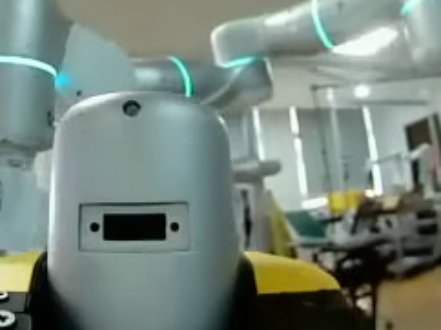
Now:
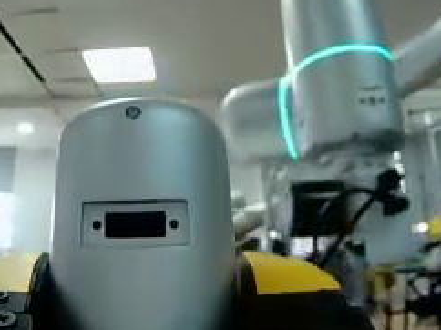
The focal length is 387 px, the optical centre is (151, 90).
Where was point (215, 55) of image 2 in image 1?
[114, 16]
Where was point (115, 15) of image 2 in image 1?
out of view
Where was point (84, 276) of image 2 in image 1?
on the gripper
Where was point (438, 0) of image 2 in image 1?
out of view
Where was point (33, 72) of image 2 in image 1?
out of view
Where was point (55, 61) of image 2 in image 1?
out of view
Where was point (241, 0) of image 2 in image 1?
out of view
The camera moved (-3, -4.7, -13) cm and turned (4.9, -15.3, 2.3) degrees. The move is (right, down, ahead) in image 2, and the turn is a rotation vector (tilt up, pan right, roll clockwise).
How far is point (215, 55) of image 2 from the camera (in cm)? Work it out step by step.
Match in image 1: (114, 16)
Lens distortion: small
Corrected for the turn = (114, 16) rotated by (-4.9, 15.3, -2.3) degrees = (216, 49)
Shift in y = 49 − 55 = -6 px, too small to triangulate
Depth ≈ 345.0 cm
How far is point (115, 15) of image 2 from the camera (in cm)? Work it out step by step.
Match in image 1: out of view, so can't triangulate
Depth ≈ 289.5 cm
